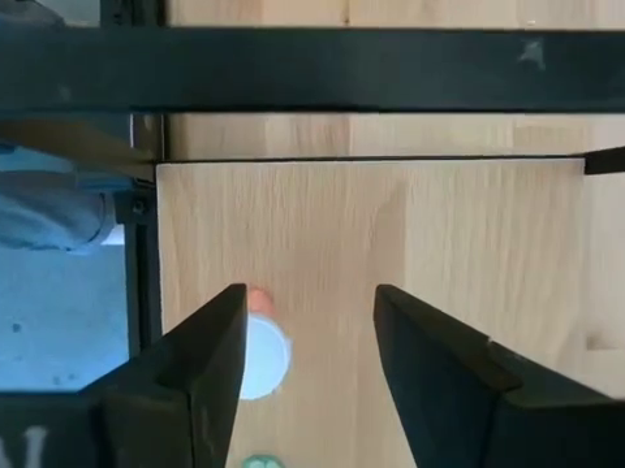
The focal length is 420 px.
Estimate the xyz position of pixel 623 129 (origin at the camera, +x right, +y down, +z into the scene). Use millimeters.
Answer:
(176, -60, 254)

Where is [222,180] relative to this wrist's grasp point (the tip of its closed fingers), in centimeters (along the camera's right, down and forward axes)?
(-4.0, -4.2, 7.2)

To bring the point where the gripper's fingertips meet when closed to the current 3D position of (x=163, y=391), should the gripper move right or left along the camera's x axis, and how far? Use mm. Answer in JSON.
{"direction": "left", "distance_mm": 20}

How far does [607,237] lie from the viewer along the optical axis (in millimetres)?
258

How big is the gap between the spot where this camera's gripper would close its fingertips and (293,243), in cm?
8.0

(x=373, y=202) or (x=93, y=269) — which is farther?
(x=93, y=269)

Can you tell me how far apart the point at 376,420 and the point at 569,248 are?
120mm

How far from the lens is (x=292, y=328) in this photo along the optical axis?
0.626ft

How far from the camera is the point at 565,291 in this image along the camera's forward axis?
20.8 centimetres

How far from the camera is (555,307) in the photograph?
20.8cm

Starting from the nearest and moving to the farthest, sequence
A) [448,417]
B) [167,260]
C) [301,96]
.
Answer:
[301,96] < [448,417] < [167,260]

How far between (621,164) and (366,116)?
11.6 cm

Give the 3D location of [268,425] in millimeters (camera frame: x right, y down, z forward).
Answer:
(-20, 88, 192)

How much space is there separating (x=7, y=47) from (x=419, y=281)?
0.178m

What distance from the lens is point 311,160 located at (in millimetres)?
188

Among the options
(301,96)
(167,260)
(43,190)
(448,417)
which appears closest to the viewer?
(301,96)

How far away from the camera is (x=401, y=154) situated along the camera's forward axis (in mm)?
239

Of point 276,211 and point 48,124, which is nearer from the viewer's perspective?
point 48,124

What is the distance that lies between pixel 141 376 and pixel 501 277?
7.16 inches

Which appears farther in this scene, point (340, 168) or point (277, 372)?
point (340, 168)

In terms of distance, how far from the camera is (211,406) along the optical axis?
0.218 ft

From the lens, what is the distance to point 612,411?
4.3 cm

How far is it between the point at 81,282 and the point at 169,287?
89.3 cm

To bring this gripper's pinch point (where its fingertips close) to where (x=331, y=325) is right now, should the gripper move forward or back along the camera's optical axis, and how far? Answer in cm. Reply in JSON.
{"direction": "forward", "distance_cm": 8.4}

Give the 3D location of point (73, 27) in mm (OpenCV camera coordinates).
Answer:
(-28, -25, 47)

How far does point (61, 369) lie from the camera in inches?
37.24

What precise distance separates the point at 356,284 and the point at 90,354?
96.9cm
